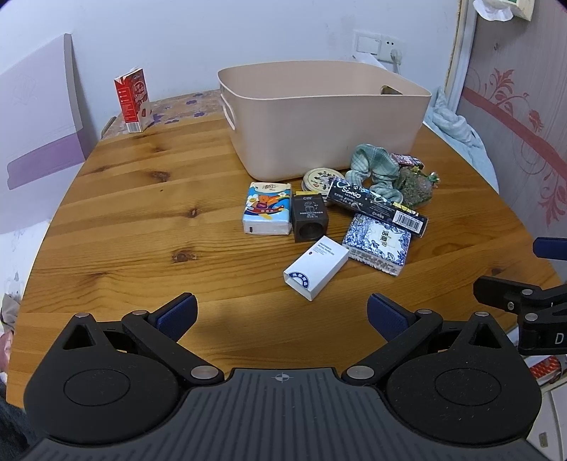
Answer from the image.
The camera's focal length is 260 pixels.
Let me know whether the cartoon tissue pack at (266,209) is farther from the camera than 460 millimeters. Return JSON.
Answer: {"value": false}
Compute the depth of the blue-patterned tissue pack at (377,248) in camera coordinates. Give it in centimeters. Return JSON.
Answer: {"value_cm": 23.9}
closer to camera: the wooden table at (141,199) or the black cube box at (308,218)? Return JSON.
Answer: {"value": "black cube box"}
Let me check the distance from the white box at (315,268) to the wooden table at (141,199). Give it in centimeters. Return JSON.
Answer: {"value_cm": 25.1}
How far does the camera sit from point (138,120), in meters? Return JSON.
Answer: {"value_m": 0.450}
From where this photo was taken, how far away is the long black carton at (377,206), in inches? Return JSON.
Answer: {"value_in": 10.2}
